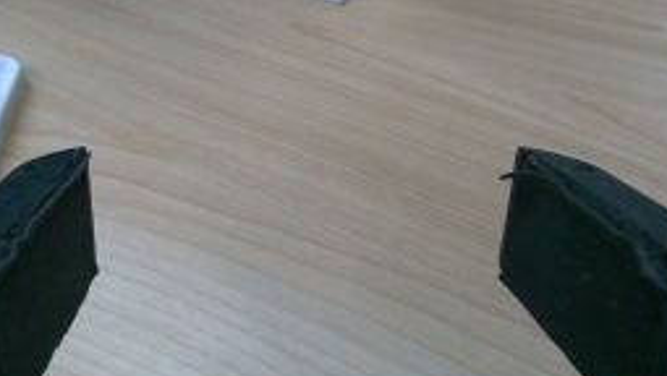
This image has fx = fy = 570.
**From where the camera sits, does the point at (639, 79) lie nearer than the point at (524, 366)? Reply YES or NO.**
NO.

**What distance is there between the point at (304, 56) and the point at (430, 178)?**
79 mm.

**Estimate the distance that separates the point at (48, 90) and the point at (639, 79).**
238 mm.

**How far apart are the point at (453, 79) and the point at (56, 108) in real space, point to point?**
162 mm.

**Range to the point at (56, 108)?**
219 mm.

